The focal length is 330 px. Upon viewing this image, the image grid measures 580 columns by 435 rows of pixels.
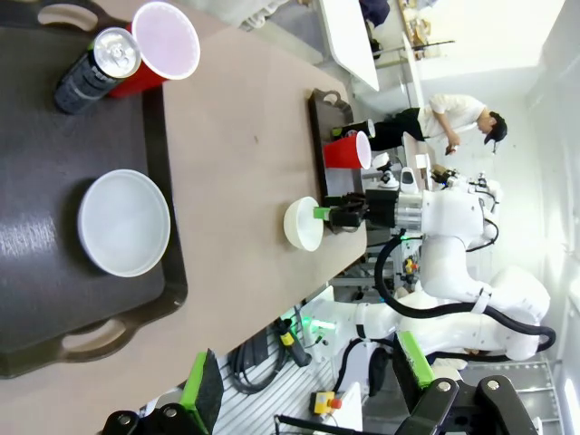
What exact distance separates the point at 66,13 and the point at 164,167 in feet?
0.801

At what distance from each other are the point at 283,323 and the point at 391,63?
483.0 cm

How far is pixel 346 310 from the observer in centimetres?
103.1

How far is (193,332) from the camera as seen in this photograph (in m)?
0.478

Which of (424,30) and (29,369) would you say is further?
(424,30)

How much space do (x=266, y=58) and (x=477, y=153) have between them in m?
5.025

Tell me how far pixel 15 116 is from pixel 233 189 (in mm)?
379

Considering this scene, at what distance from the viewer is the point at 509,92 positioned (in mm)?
4169

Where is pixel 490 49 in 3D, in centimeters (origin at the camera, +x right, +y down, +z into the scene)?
(325.4, -274.1, 389.1)

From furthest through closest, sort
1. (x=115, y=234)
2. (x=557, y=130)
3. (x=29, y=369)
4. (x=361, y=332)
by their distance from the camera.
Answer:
1. (x=557, y=130)
2. (x=361, y=332)
3. (x=115, y=234)
4. (x=29, y=369)

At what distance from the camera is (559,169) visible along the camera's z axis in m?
3.578

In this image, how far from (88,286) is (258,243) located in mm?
351

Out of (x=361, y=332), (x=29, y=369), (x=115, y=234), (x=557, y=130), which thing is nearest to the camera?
(x=29, y=369)

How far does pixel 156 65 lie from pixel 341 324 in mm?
898

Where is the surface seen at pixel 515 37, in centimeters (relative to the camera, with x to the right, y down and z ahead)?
(357.5, -287.6, 353.9)

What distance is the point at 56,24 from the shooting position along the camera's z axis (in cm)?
26.6

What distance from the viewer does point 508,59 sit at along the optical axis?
12.416 ft

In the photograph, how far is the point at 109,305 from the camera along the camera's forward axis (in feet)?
1.140

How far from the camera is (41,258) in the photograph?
0.910 feet

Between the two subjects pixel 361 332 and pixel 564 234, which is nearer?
pixel 361 332

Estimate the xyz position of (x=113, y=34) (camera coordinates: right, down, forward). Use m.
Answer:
(-0.152, -0.171, 0.234)

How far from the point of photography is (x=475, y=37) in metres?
3.945

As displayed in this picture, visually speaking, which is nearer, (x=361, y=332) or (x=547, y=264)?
(x=361, y=332)
